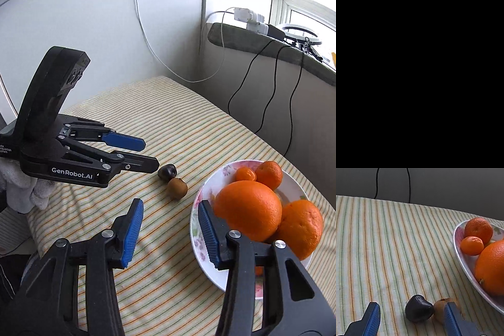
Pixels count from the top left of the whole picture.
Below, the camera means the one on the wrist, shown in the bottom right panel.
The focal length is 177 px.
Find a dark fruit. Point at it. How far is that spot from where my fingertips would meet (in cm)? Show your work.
Where the fingertips would meet: pixel (411, 306), depth ~ 13.1 cm
Dark fruit: pixel (418, 308), depth ~ 15.2 cm
Forward = object depth - fingertip depth = 15.2 - 13.1 = 2.1 cm
Right of the fingertips ~ 0.6 cm
Down from the fingertips ~ 0.7 cm
Distance = sqrt(forward**2 + right**2 + down**2) = sqrt(2.1**2 + 0.6**2 + 0.7**2) = 2.3 cm
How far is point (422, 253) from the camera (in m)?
0.226
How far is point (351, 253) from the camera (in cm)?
19.0
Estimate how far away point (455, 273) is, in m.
0.220
